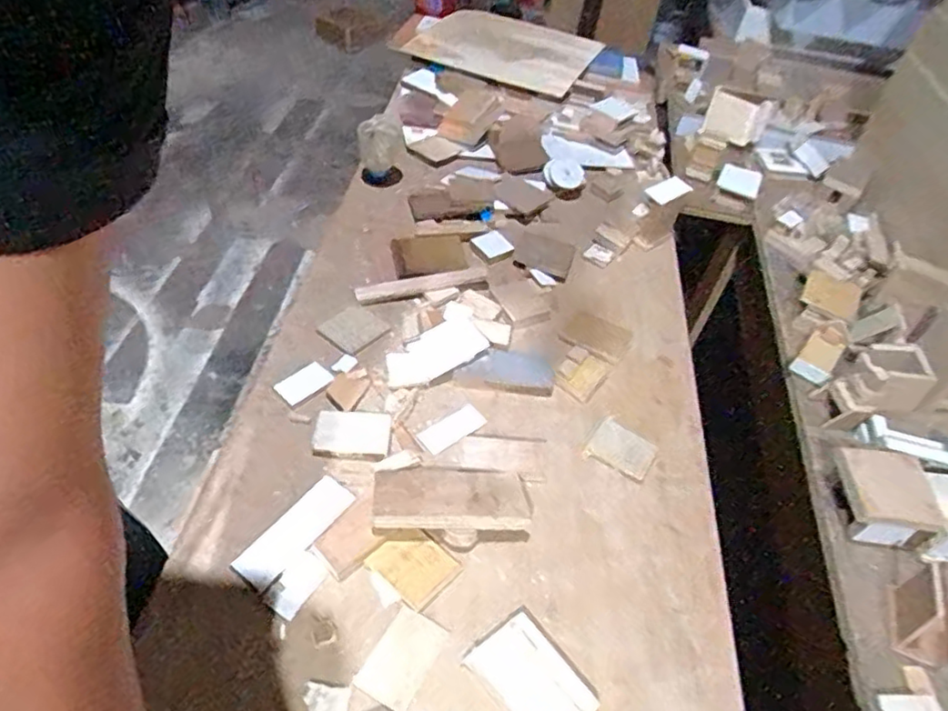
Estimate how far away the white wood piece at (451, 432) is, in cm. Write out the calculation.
Opposite edges: (421, 447), (480, 413)
Real span ≈ 7.7 cm
Span in the image = √((480 - 421)² + (447 - 413)²) = 68 px
Focal length ≈ 650 px
Distance from the camera = focal length × real span / span in the image = 650 × 7.7 / 68 = 73.6 cm
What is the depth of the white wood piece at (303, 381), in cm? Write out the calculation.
Opposite edges: (281, 398), (328, 369)
Real span ≈ 6.4 cm
Span in the image = √((328 - 281)² + (398 - 369)²) = 55 px
Distance from the camera = focal length × real span / span in the image = 650 × 6.4 / 55 = 75.6 cm
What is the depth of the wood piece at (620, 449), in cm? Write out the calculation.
Opposite edges: (593, 432), (652, 465)
Real span ≈ 7.7 cm
Span in the image = √((652 - 593)² + (465 - 432)²) = 68 px
Distance from the camera = focal length × real span / span in the image = 650 × 7.7 / 68 = 73.6 cm
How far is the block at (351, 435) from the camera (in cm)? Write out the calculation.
Opposite edges: (312, 433), (390, 437)
Real span ≈ 8.5 cm
Span in the image = √((390 - 312)² + (437 - 433)²) = 78 px
Distance from the camera = focal length × real span / span in the image = 650 × 8.5 / 78 = 70.8 cm
